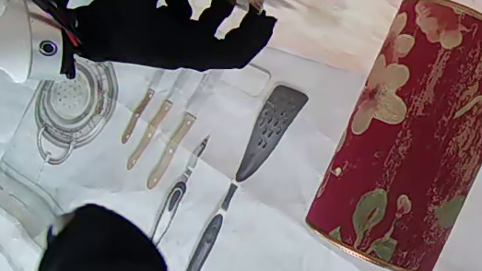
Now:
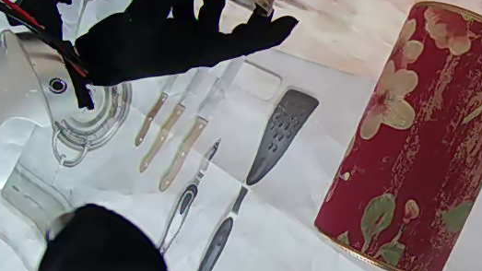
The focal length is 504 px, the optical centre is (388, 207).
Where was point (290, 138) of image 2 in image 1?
[280, 134]
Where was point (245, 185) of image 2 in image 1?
[234, 182]
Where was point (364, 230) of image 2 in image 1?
[356, 226]
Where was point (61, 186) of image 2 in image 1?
[46, 184]
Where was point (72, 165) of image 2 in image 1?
[57, 163]
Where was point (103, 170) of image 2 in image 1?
[90, 168]
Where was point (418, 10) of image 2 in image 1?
[409, 4]
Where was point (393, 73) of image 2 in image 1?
[383, 67]
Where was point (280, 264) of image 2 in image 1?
[271, 260]
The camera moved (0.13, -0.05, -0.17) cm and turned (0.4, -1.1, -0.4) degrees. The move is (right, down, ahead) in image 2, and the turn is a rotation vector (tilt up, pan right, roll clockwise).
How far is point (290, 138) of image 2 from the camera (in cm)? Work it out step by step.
In image 1: (280, 134)
Lens distortion: small
With the camera's turn undone = (280, 134) rotated by (-0.4, 1.1, 0.4) degrees = (291, 137)
Parallax in x = 291 − 290 = 1 px, too small to triangulate
Depth by eye ≈ 77.4 cm
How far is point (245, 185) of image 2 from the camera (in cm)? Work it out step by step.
In image 1: (234, 182)
Lens distortion: small
With the camera's turn undone = (234, 182) rotated by (-0.4, 1.1, 0.4) degrees = (245, 185)
Parallax in x = 245 − 245 = 0 px, too small to triangulate
Depth by eye ≈ 79.2 cm
